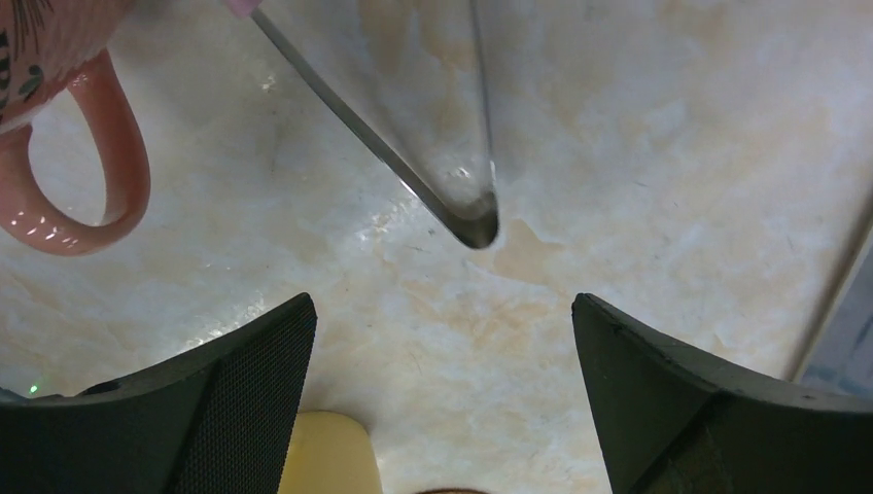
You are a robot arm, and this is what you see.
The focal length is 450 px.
Looking at this photo, what's the depth of the pink cup?
[A] 60 millimeters [B] 119 millimeters [C] 84 millimeters
Answer: [C]
How far left/right must the TCP travel to sit in line with the pink cup?
[A] right 74 millimeters [B] left 74 millimeters
Answer: [B]
